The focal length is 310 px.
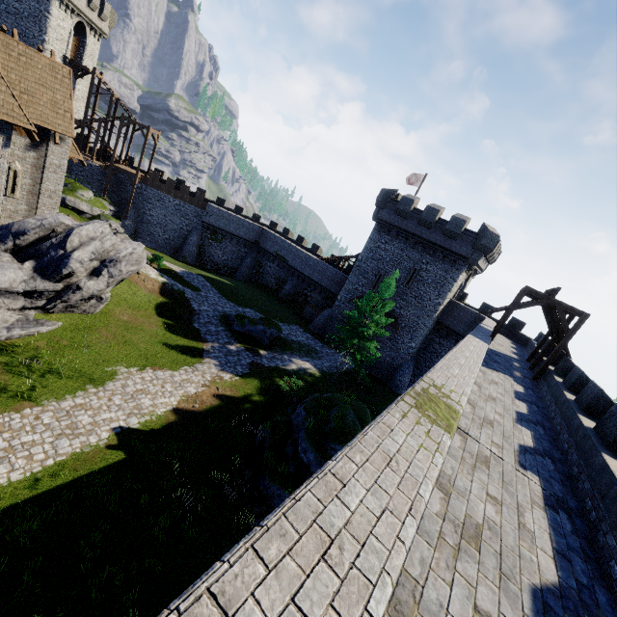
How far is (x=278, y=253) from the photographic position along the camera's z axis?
42.9 meters

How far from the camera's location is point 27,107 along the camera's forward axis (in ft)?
51.0

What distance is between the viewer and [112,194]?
40.1 metres

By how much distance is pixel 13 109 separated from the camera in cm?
1318

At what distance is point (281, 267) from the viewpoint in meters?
43.2

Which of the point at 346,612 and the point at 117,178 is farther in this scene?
the point at 117,178

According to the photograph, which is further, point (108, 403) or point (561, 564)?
point (108, 403)

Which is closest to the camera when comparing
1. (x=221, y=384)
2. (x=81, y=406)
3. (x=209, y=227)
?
(x=81, y=406)

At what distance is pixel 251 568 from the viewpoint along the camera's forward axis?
2025 millimetres

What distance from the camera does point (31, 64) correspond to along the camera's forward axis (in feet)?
51.6

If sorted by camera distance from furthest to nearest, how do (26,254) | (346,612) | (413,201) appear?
1. (413,201)
2. (26,254)
3. (346,612)

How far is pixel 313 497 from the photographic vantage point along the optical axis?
2.73 m

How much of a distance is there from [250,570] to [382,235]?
105 ft

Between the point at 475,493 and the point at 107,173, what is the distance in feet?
159

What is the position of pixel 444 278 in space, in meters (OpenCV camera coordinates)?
(12.65, -2.82, 28.61)

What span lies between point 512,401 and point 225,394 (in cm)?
1519

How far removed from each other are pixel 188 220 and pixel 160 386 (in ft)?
104

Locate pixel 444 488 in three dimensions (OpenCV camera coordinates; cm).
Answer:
(237, 312, 535)

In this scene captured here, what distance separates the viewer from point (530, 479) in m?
6.90

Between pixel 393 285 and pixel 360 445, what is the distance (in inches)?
811

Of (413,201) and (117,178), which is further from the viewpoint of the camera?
(117,178)

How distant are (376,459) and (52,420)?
1512cm

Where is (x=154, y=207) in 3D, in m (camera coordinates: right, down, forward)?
(-20.87, -13.67, 41.88)
